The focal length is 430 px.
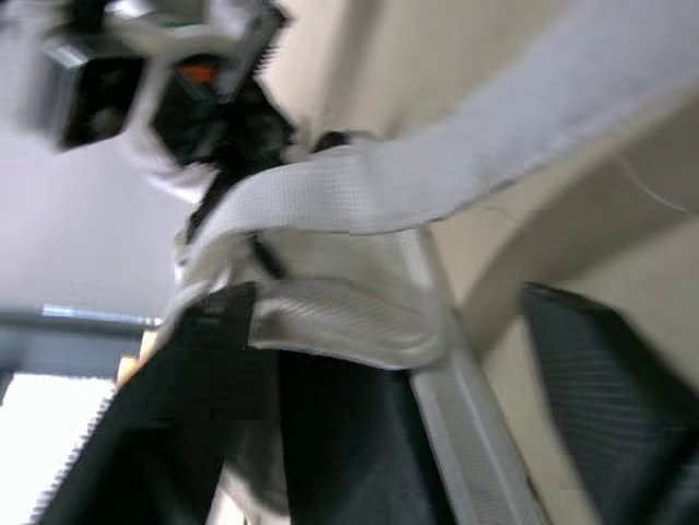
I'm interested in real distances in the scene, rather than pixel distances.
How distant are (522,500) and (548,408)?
2.5cm

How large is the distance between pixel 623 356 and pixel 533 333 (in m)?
0.026

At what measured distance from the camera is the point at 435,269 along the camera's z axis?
131 millimetres

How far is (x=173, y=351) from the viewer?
68 mm

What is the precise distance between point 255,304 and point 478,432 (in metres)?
0.059

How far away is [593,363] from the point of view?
71mm

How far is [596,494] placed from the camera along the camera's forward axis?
0.224 feet

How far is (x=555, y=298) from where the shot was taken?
0.087m

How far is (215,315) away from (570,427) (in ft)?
0.221

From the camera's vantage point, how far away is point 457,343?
0.112 meters

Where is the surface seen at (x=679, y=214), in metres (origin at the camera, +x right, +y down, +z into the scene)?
(0.064, -0.009, 0.083)

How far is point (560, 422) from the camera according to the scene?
79mm

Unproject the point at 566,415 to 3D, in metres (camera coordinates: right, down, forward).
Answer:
(0.039, 0.028, 0.078)

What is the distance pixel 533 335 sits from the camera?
90mm

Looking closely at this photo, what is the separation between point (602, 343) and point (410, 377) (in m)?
0.048

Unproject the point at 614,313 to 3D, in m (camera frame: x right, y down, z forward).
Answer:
(0.047, 0.010, 0.075)

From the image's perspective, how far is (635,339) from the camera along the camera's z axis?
68mm

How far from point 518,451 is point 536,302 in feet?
0.138
